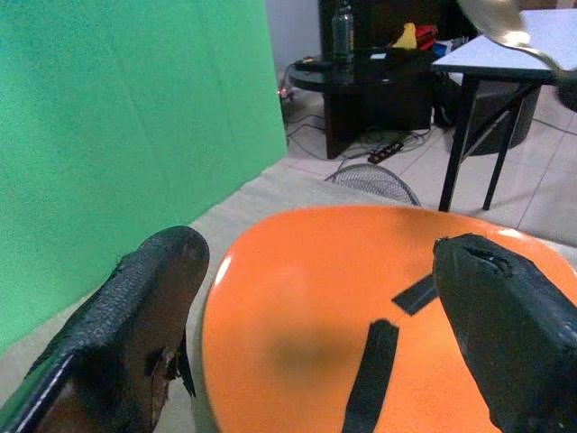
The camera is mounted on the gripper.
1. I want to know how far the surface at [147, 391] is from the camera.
around 68 mm
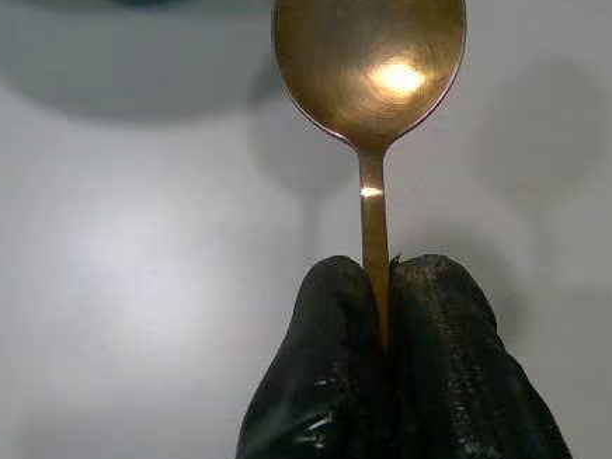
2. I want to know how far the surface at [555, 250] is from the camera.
around 165 mm
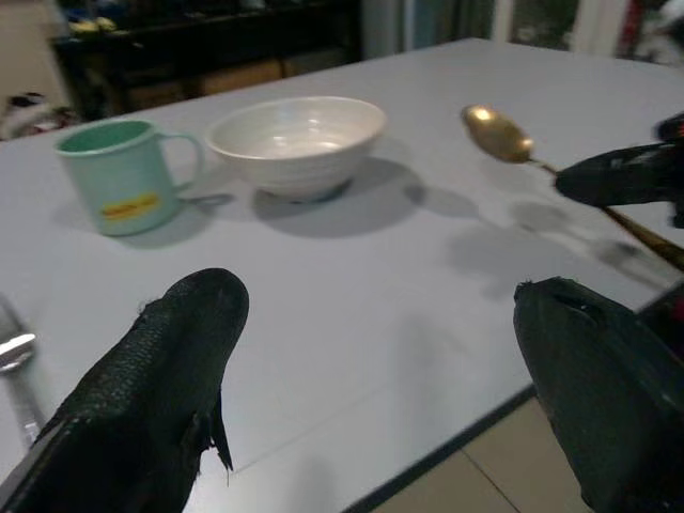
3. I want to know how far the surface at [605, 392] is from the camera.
around 68 mm
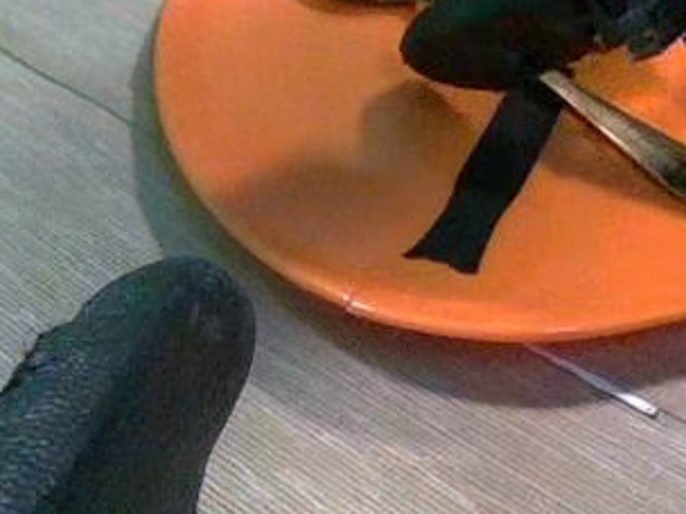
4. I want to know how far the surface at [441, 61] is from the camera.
around 254 mm
